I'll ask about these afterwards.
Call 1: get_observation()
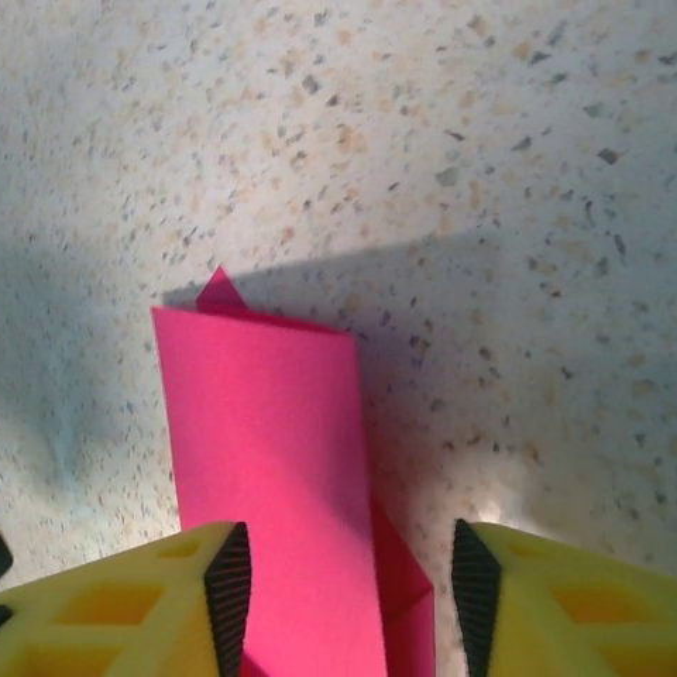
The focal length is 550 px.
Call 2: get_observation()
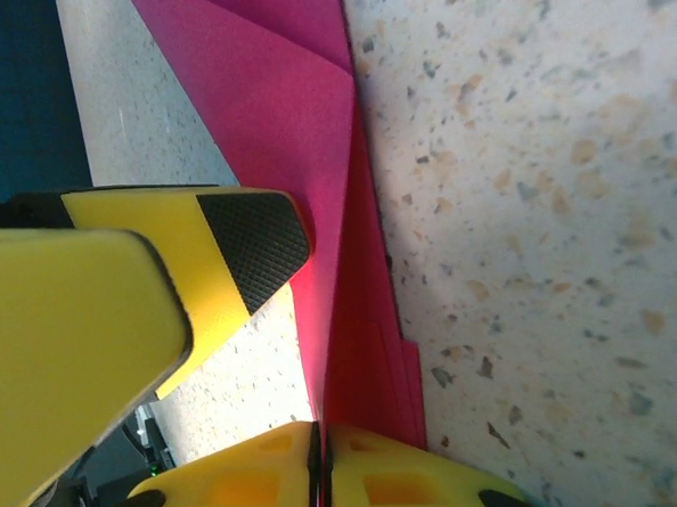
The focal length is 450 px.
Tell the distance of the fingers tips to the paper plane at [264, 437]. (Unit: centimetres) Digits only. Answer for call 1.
4.4
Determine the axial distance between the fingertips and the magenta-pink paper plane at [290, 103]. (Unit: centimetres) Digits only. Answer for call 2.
2.6
